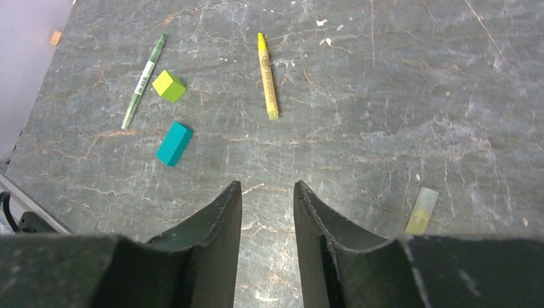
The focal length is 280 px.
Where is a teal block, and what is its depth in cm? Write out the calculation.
Pixel: (180, 133)
Edges: (164, 162), (184, 125)
Span in pixels = sqrt((184 - 164)^2 + (162 - 125)^2) = 42 px
True span ≈ 5.0 cm
Depth = focal length * true span / span in pixels = 280 * 5.0 / 42 = 33.3 cm
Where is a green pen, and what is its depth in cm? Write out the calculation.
Pixel: (144, 78)
Edges: (123, 128), (163, 33)
Span in pixels = sqrt((163 - 123)^2 + (128 - 33)^2) = 103 px
True span ≈ 14.3 cm
Depth = focal length * true span / span in pixels = 280 * 14.3 / 103 = 38.9 cm
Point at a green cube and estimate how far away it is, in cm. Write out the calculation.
Pixel: (169, 86)
Edges: (157, 77), (180, 96)
Span in pixels = sqrt((180 - 157)^2 + (96 - 77)^2) = 30 px
True span ≈ 3.5 cm
Depth = focal length * true span / span in pixels = 280 * 3.5 / 30 = 32.7 cm
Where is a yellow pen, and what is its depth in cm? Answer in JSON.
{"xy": [263, 51], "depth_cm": 30.3}
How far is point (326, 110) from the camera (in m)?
0.269
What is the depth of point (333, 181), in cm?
25.4
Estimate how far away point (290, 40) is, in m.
0.301
